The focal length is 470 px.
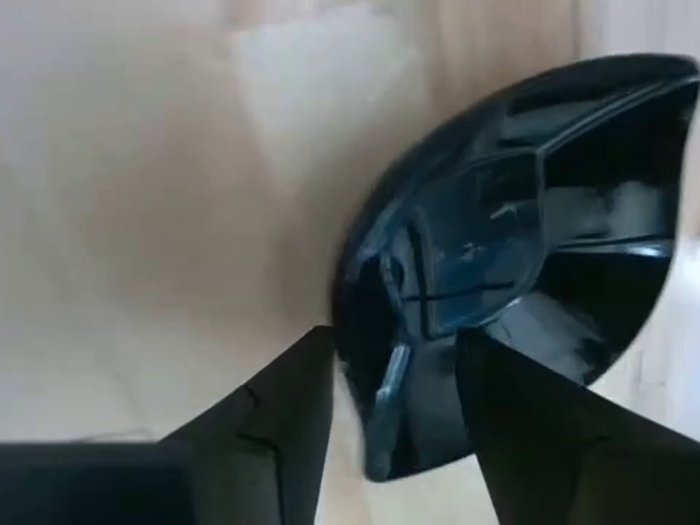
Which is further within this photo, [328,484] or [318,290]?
[328,484]

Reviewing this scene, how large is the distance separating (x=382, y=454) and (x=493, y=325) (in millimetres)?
43

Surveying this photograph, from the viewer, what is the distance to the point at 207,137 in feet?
0.30

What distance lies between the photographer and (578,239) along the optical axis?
112 mm

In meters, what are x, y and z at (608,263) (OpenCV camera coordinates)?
(0.064, 0.000, 0.117)

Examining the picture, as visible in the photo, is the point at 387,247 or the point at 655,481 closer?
the point at 655,481

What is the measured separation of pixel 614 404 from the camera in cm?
6.9

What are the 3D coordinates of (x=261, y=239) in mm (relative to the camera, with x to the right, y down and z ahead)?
(-19, -5, 101)

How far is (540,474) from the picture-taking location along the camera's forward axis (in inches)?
2.69

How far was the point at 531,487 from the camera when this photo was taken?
0.232 feet

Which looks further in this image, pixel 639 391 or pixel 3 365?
pixel 639 391

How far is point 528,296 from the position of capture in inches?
4.43

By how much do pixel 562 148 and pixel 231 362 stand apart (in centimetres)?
8.7

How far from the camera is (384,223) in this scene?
0.10 m

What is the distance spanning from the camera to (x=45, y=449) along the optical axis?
35 mm

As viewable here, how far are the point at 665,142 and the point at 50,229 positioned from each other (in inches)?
5.23

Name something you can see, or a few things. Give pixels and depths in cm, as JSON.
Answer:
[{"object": "glossy black mini plate", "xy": [524, 219], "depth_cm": 10.6}]

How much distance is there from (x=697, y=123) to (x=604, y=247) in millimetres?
50
